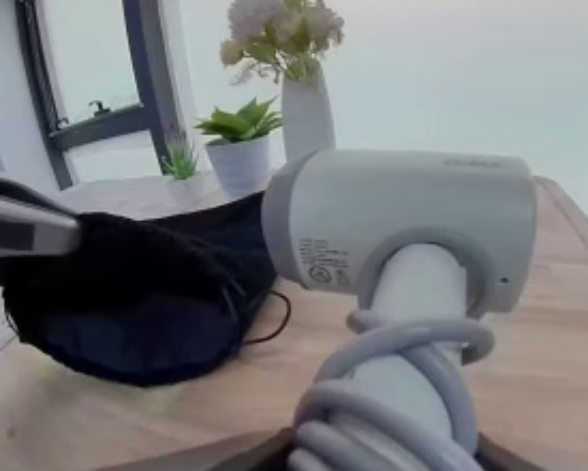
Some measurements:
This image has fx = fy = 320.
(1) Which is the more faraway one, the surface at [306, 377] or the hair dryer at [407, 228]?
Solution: the surface at [306, 377]
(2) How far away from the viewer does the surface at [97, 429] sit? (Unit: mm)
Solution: 203 mm
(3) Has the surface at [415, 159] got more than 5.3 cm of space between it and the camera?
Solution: yes
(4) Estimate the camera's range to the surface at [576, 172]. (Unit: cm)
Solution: 71.3 cm
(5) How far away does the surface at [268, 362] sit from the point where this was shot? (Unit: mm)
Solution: 230 mm
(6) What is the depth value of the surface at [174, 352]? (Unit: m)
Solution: 0.240 m
